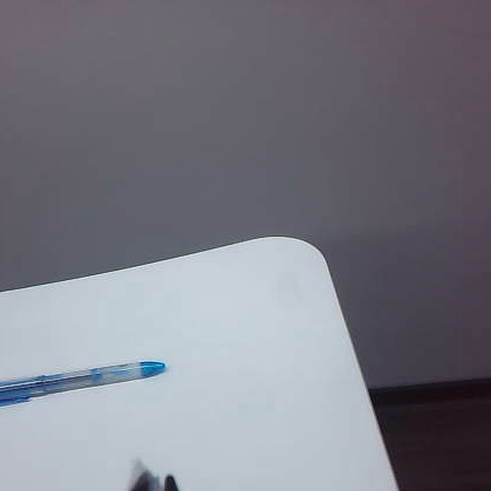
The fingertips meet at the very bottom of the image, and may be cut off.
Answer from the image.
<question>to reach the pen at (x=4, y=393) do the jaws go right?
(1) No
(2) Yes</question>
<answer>1</answer>
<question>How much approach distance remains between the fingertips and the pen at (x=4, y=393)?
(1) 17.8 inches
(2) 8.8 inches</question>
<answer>2</answer>
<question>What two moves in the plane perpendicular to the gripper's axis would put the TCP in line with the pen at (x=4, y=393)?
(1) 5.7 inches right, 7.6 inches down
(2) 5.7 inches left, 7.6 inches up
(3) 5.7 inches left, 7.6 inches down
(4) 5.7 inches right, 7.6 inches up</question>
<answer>3</answer>
